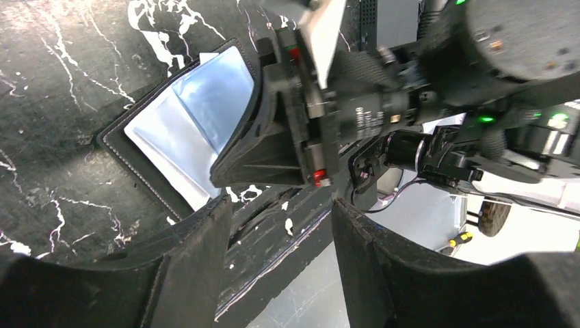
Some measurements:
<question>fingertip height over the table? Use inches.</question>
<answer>6.1 inches</answer>
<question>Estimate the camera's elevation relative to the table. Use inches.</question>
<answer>10.3 inches</answer>
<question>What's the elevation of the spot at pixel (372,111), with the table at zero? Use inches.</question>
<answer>6.0 inches</answer>
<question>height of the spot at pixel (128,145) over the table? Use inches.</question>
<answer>1.4 inches</answer>
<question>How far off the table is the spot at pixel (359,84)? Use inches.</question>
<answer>5.7 inches</answer>
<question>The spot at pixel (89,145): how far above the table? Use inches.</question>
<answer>0.0 inches</answer>
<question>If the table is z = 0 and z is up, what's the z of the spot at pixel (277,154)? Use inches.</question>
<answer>3.9 inches</answer>
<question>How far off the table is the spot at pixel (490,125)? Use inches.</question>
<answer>8.0 inches</answer>
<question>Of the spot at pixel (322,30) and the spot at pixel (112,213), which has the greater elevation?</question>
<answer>The spot at pixel (322,30)</answer>
